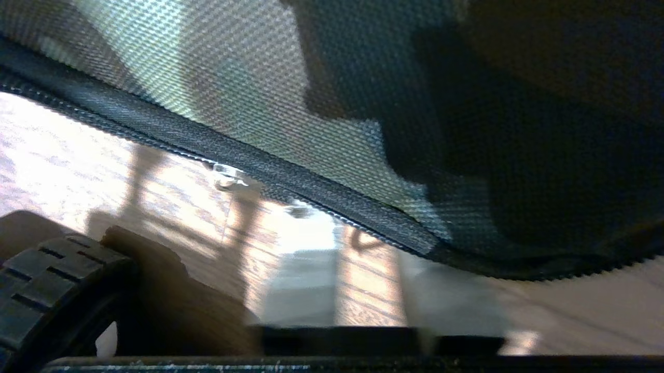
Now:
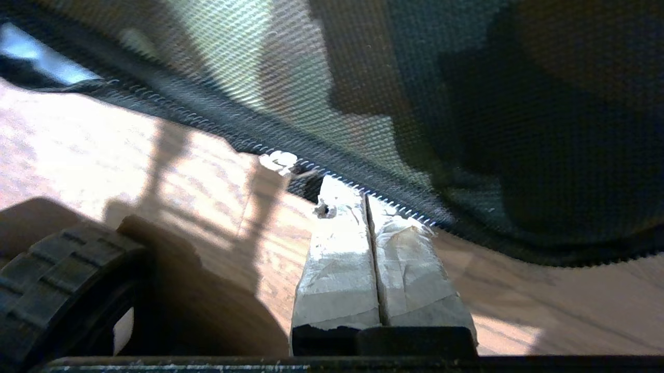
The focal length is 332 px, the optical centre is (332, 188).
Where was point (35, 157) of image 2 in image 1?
[13, 169]
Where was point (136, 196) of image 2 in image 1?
[118, 206]
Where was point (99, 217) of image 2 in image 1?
[82, 229]
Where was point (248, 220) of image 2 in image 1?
[231, 228]
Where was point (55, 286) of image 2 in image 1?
[30, 303]
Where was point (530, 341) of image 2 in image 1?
[525, 342]
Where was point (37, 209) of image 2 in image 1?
[19, 222]
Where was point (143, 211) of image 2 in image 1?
[126, 221]
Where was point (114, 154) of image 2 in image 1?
[92, 164]
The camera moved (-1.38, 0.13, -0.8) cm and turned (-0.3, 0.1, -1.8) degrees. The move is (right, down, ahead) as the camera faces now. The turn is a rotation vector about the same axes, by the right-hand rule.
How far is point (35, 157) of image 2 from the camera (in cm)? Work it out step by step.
In image 1: (13, 169)
Lens distortion: small
With the camera's turn undone = (13, 169) rotated by (0.3, -0.1, 1.8) degrees = (13, 157)
Disparity in x = 13 - 35 = -22 px
Pixels from centre = 13 - 332 = -319 px
Depth = (focal length × move right - pixels from centre × move ahead) / disparity = (332 × (-1.38) - (-319) × (-0.8)) / (-22) = (-458.16 - 255.2) / (-22) = -713.36 / (-22) = 32.4 cm
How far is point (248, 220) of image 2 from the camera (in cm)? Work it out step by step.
In image 1: (231, 228)
Lens distortion: small
With the camera's turn undone = (231, 228) rotated by (0.3, -0.1, 1.8) degrees = (229, 223)
Disparity in x = 229 - 248 = -19 px
Pixels from centre = 229 - 332 = -103 px
Depth = (focal length × move right - pixels from centre × move ahead) / disparity = (332 × (-1.38) - (-103) × (-0.8)) / (-19) = (-458.16 - 82.4) / (-19) = -540.56 / (-19) = 28.5 cm
